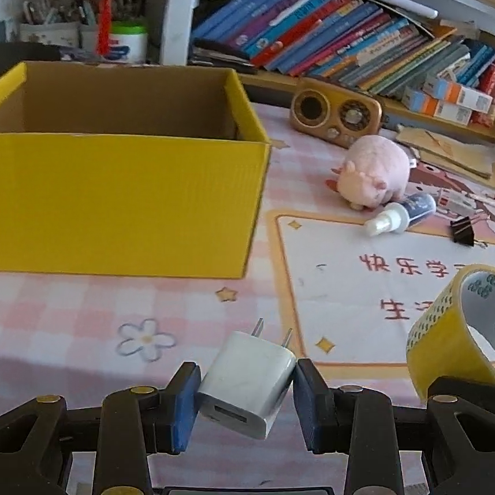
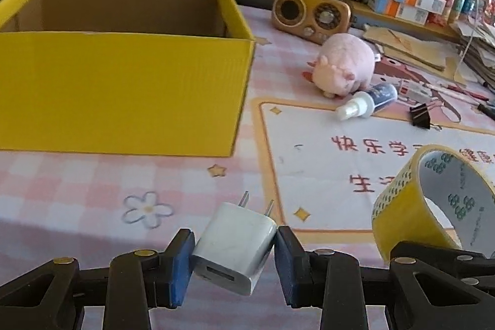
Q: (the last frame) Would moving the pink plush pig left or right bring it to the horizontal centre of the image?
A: left
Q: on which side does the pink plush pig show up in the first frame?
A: right
